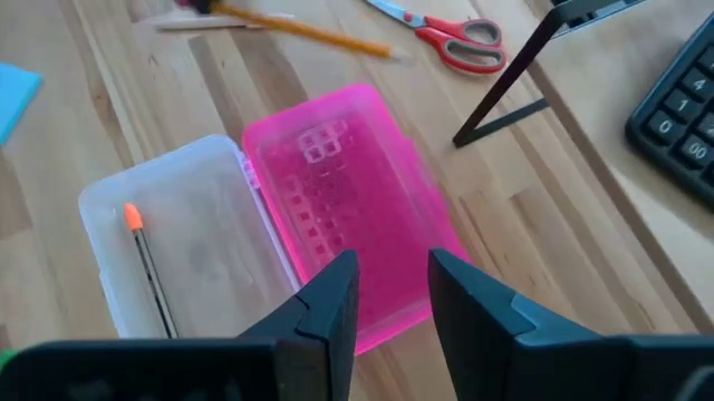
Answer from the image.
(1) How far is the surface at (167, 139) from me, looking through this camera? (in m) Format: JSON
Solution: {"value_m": 0.344}
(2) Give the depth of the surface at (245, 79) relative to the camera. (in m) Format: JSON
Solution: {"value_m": 0.368}
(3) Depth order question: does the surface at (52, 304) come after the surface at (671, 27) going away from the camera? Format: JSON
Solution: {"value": true}
